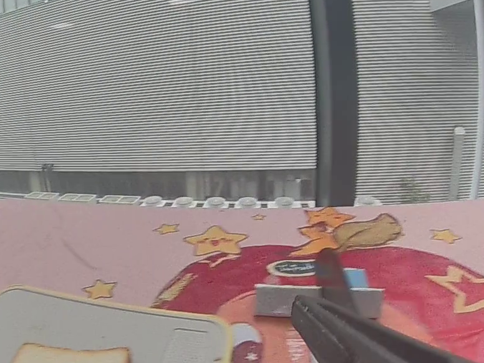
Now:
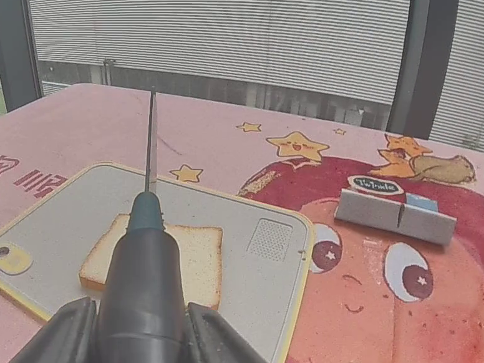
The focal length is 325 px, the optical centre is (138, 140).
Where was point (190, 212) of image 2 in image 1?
[99, 332]
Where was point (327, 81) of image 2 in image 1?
[256, 159]
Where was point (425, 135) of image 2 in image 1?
[350, 195]
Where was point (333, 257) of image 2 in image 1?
[255, 357]
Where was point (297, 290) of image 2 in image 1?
out of view
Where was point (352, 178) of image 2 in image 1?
[272, 265]
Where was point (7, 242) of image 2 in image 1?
out of view
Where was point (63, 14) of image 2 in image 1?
out of view
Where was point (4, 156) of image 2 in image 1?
out of view
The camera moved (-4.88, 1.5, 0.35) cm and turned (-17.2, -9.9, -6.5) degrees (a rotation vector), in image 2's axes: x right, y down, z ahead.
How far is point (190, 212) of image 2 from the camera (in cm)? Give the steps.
Match in image 1: (99, 332)
Lens distortion: too large to triangulate
Depth by eye ≈ 30.4 cm
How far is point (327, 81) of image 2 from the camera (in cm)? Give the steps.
Match in image 1: (256, 159)
Lens distortion: too large to triangulate
Depth by eye ≈ 81.4 cm
